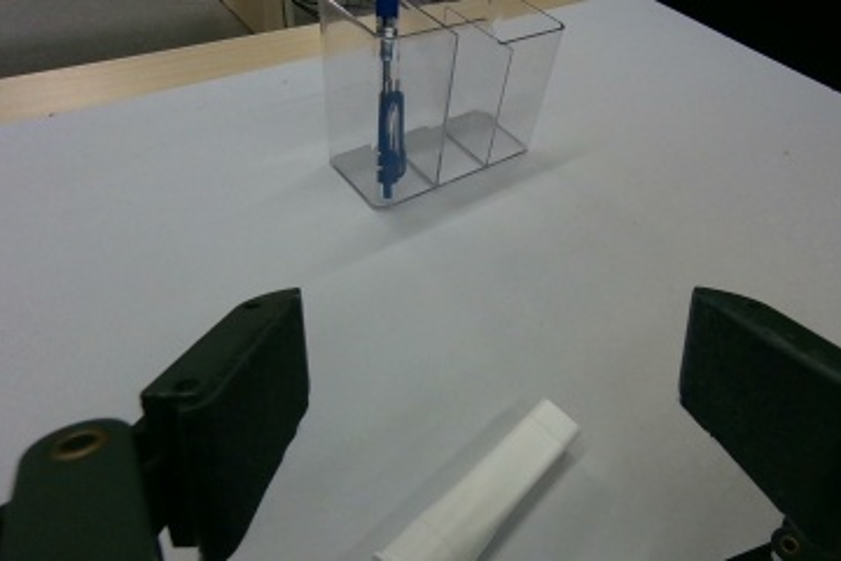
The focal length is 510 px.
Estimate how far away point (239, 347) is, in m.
0.075
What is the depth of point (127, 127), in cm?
31.5
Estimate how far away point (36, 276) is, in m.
0.234
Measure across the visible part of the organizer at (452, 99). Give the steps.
Actual span ≈ 13.3 cm
Edges: (325, 105), (540, 105)
Span in pixels = 540 − 325 = 215 px
